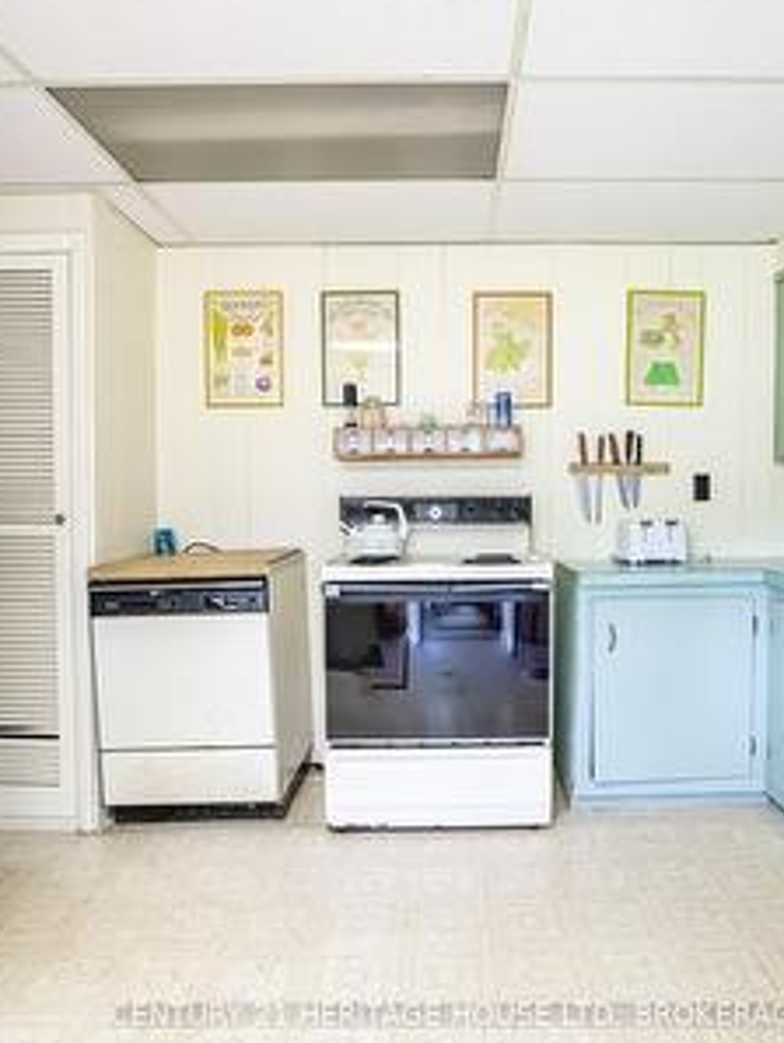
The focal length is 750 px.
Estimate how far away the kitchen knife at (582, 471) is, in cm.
325.6
